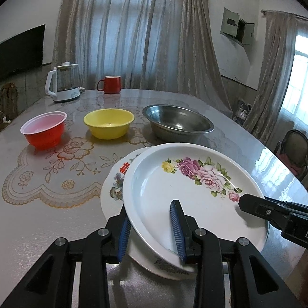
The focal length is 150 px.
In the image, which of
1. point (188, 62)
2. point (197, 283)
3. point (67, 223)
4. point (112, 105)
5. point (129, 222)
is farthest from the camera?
point (188, 62)

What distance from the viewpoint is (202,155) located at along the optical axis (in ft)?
0.595

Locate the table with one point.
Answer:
(22,213)

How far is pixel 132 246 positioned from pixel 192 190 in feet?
0.285

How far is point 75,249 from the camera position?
0.194 ft

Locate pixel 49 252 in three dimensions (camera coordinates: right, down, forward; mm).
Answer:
(-55, 51, 48)

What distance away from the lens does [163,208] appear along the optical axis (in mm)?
128

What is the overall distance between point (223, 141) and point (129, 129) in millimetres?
274

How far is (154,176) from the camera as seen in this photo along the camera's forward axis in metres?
0.155

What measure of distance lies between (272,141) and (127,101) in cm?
239.8

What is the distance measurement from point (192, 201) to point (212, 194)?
0.028 meters

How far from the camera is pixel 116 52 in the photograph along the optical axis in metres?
1.410

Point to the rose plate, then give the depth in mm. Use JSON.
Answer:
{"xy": [176, 189], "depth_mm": 149}

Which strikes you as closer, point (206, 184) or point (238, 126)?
point (206, 184)

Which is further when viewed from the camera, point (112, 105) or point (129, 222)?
point (112, 105)

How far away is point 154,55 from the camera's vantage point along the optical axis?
1.540 m

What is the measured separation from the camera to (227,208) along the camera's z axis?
13.8 centimetres

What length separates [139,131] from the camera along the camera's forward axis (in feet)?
1.193

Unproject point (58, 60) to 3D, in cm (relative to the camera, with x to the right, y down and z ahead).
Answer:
(-116.5, -118.8, 122.9)

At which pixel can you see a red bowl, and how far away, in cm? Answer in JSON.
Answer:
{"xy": [44, 130], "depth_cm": 21.6}

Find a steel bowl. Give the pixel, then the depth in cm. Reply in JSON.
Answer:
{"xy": [177, 122], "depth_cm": 40.3}

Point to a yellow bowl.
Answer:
(108, 123)
